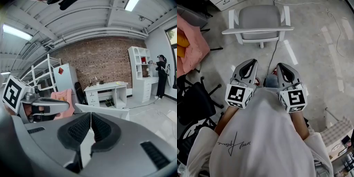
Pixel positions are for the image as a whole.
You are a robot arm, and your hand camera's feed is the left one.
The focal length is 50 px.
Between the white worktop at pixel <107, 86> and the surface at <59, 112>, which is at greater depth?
white worktop at pixel <107, 86>

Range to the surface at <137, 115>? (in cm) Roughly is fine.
92

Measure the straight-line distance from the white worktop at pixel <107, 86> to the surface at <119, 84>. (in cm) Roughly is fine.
35

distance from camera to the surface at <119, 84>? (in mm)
1262

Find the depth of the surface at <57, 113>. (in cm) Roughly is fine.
14

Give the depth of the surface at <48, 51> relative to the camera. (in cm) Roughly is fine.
165

